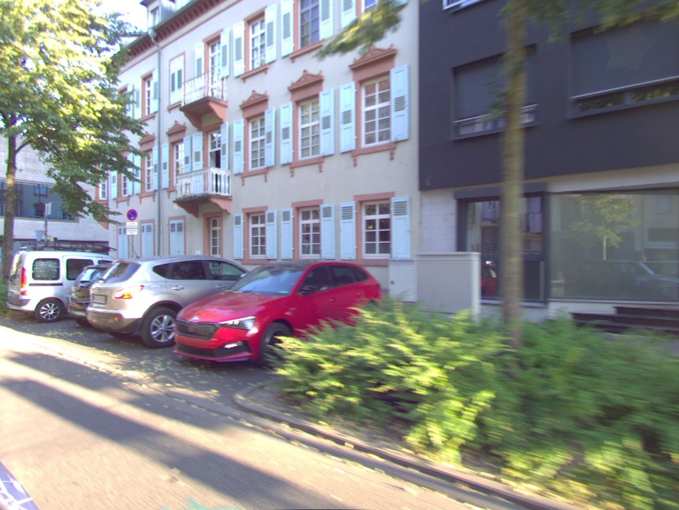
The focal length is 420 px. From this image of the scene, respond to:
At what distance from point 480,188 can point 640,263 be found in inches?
137

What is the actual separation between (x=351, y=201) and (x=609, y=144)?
6.27 m

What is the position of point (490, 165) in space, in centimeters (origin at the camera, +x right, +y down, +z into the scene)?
(340, -197, 968)

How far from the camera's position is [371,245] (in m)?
12.2

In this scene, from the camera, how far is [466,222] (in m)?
10.2

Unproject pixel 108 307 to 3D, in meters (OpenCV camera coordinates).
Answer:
(-3.90, 0.86, 7.02)

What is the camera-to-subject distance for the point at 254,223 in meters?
15.5

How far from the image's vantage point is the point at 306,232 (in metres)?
14.2

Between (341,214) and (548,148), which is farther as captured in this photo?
(341,214)

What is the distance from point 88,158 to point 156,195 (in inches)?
210

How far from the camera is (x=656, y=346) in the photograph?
720cm

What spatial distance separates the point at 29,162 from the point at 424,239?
109 feet

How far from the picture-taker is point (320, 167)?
12952mm

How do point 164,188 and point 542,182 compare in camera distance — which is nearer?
point 542,182

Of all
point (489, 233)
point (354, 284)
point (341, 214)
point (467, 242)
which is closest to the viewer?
point (354, 284)

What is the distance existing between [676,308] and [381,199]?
22.0ft

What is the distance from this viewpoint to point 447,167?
10.3m

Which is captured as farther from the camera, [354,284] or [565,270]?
[565,270]

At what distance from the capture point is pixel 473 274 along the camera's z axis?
24.7 ft

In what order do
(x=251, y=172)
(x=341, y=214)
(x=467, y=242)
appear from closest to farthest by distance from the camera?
(x=467, y=242) → (x=341, y=214) → (x=251, y=172)

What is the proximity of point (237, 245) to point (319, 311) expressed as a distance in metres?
9.35

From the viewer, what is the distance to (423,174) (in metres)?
10.6

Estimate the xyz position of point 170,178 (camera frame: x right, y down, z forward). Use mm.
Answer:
(-7413, -3246, 18239)
